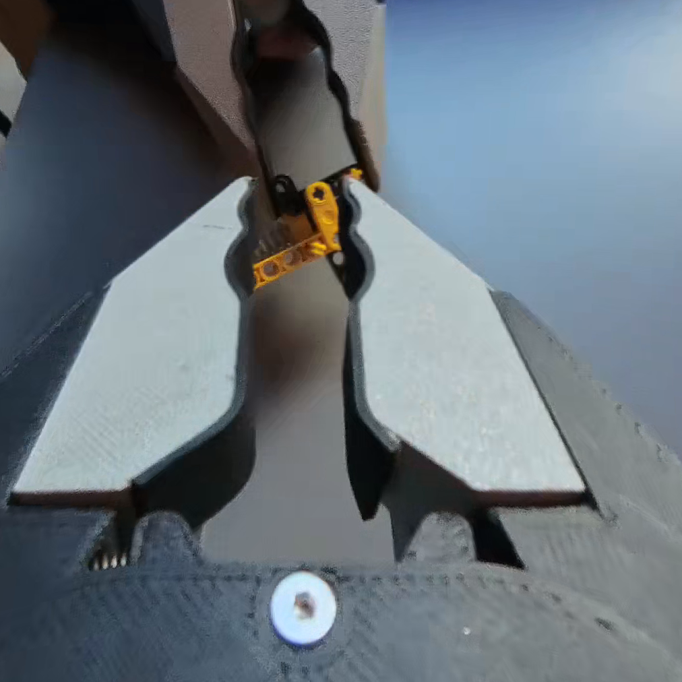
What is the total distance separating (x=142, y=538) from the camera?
0.062 metres

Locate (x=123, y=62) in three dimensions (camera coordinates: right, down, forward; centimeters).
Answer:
(-13.5, -17.2, 30.0)

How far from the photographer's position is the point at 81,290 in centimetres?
24.2

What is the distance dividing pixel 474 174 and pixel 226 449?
19.9 cm

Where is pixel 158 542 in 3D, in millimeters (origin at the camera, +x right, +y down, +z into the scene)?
(-20, 21, 62)

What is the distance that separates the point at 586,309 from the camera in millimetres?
207

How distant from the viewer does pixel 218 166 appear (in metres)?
0.259

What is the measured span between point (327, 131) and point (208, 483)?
222 mm

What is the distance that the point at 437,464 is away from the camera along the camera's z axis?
0.072 m

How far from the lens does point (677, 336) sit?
200 mm

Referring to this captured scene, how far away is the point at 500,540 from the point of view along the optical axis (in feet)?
0.221

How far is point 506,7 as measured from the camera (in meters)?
0.272

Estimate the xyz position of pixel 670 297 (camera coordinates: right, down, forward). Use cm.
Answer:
(11.7, -1.8, 20.5)

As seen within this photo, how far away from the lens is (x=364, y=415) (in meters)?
0.076
